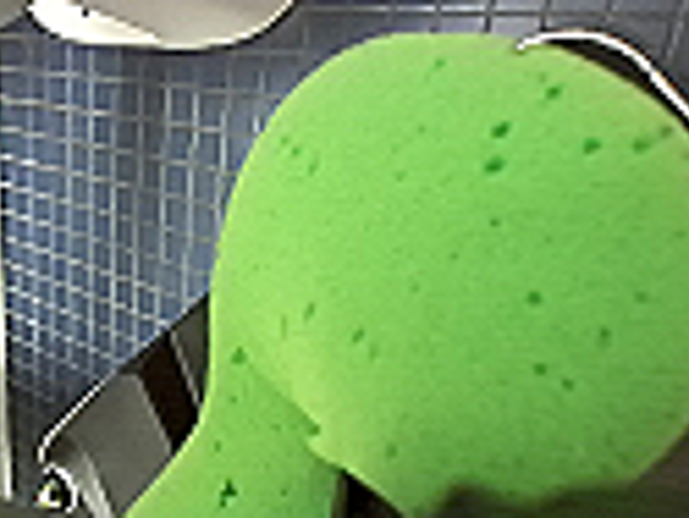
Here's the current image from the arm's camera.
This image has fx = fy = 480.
Input: How far off is pixel column 13, row 493 from whoever took this picture? Answer in cm.
Output: 108.1 centimeters
Input: 20 centimeters: is pixel column 96, row 438 farther than that from the camera? (yes/no)
Output: Yes
Input: nearer the camera? pixel column 101, row 129 or pixel column 311, row 46
Output: Pixel column 311, row 46
Input: Tell me the distance from the viewpoint to pixel column 41, row 140. Answer in cm.
Output: 81.7 centimeters
